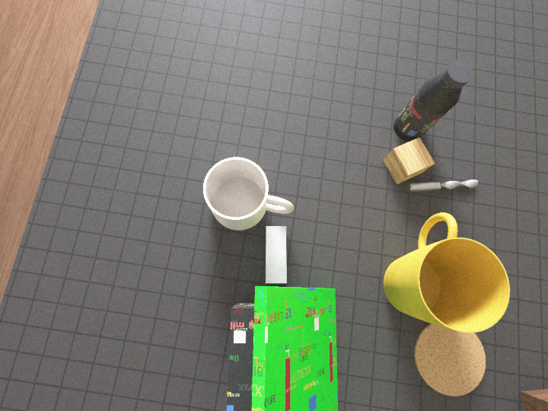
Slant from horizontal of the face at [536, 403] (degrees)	90°
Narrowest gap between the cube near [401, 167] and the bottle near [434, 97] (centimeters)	1.3 centimeters
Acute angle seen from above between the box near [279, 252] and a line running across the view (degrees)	90°
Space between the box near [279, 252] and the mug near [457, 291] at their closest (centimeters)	13.4 centimeters
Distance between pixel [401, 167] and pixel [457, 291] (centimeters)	17.9 centimeters
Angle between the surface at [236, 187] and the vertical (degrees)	90°
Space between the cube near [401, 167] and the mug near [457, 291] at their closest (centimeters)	6.6 centimeters
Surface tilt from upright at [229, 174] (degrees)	0°
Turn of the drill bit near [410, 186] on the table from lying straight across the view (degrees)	4°
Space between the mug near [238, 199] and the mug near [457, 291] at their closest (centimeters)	15.0 centimeters
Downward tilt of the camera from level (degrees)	76°
